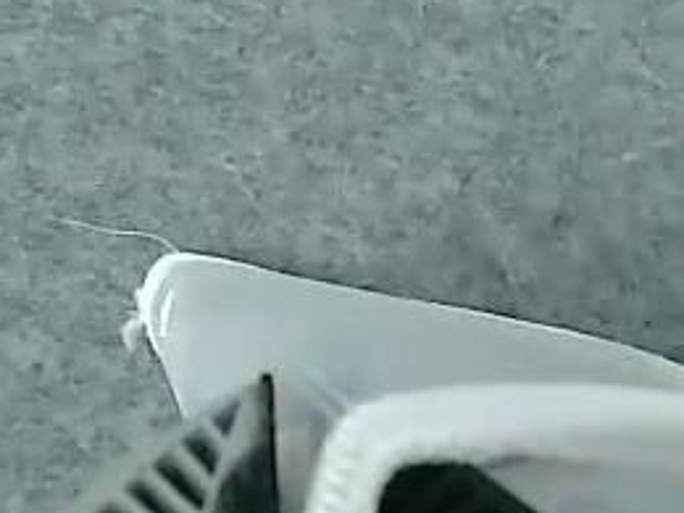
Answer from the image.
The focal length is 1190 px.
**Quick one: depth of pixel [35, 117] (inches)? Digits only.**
12.6

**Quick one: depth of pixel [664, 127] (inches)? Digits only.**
13.0

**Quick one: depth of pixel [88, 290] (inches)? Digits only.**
11.9

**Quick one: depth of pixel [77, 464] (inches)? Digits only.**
11.2

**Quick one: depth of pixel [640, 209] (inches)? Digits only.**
12.6

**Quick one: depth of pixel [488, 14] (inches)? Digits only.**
13.5

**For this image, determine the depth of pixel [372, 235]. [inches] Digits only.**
12.3

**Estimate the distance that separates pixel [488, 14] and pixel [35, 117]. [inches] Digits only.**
5.1

